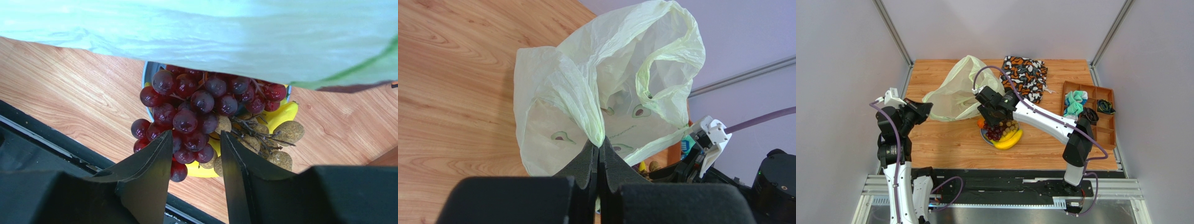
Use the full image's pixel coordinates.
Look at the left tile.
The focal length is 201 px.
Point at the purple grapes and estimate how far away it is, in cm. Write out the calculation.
Pixel: (196, 107)
Edge pixels: (192, 95), (212, 108)
Size in the image = sqrt((212 - 192)^2 + (108 - 95)^2) = 24 px
Actual size: about 2.0 cm
Depth = focal length * actual size / size in the image = 201 * 2.0 / 24 = 16.8 cm
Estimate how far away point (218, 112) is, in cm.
18.3
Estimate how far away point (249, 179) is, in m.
0.07
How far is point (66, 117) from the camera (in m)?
0.30
